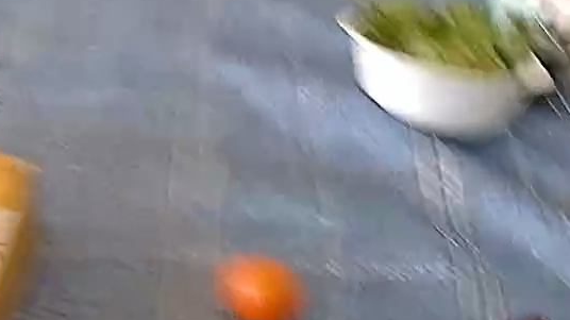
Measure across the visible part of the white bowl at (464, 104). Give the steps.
Real span ≈ 12.4 cm
Edge pixels: (353, 65), (516, 117)
Span in pixels = √((516 - 353)² + (117 - 65)²) = 171 px
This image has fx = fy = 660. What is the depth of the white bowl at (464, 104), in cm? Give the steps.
Distance = focal length × real span / span in pixels = 660 × 12.4 / 171 = 47.9 cm
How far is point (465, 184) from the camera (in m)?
0.43
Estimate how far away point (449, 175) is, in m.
0.43
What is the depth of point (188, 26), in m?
0.54
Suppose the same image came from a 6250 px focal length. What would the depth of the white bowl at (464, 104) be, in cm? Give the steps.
Distance = focal length × real span / span in pixels = 6250 × 12.4 / 171 = 453.2 cm
